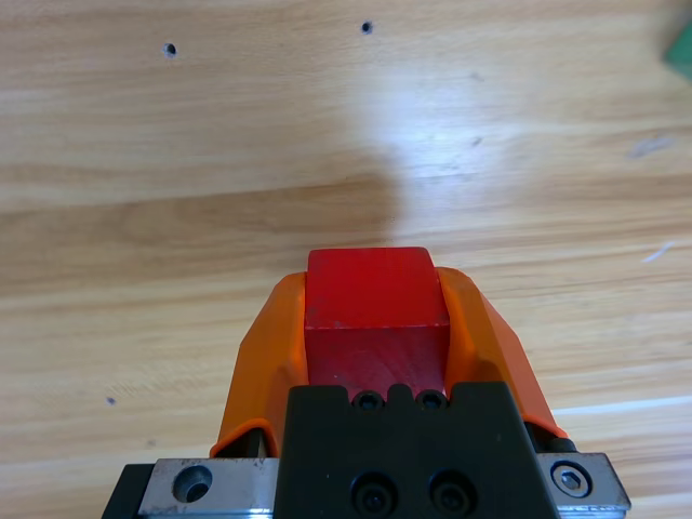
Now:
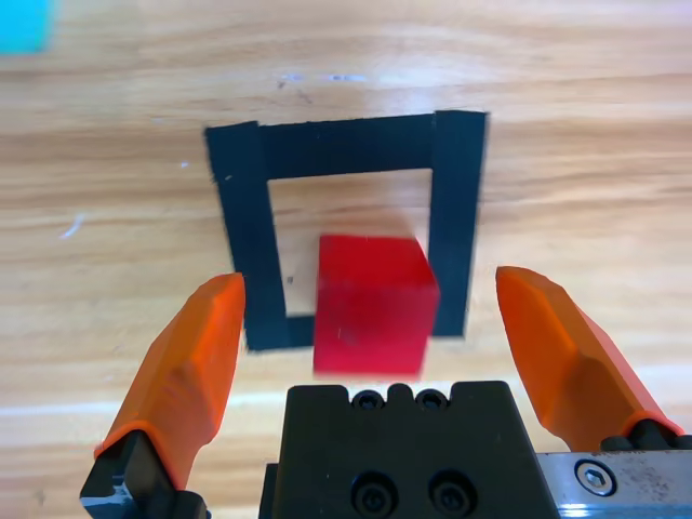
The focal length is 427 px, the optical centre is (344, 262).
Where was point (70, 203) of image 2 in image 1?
[668, 233]
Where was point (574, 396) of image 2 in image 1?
on the gripper
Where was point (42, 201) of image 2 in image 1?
[647, 231]
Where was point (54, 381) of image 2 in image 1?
[552, 388]
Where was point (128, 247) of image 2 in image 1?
[690, 268]
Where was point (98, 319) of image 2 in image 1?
[625, 331]
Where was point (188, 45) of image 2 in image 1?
out of view
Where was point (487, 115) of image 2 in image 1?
out of view
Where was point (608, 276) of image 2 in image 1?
out of view
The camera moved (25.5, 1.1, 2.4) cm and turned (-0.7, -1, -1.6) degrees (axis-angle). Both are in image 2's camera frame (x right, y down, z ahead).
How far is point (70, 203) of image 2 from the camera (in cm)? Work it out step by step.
In image 1: (668, 233)
Lens distortion: small
With the camera's turn undone = (668, 233) rotated by (0.7, 1, 1.6) degrees = (681, 237)
Disparity in x = 681 - 70 = 611 px
Pixels from centre = 681 - 344 = 337 px
Depth = (focal length · move right - pixels from centre · move ahead) / disparity = (427 · 25.5 - 337 · 2.4) / 611 = (10888.5 - 808.8) / 611 = 10079.7 / 611 = 16.5 cm
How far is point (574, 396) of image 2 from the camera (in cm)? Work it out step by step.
In image 1: it moves with the camera, so can't triangulate
Depth ≈ 9.5 cm
